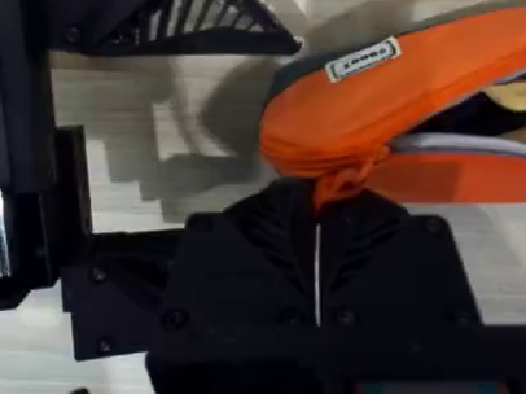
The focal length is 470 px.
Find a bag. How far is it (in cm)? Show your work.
Location: (358, 100)
Opposite edges: (484, 13), (502, 200)
Span in pixels = √((502 − 484)² + (200 − 13)²) = 188 px
Real span ≈ 8.5 cm
Distance from the camera = focal length × real span ÷ span in pixels = 470 × 8.5 ÷ 188 = 21.2 cm
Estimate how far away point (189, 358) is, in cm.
11.3
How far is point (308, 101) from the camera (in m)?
0.208
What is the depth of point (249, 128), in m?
0.288
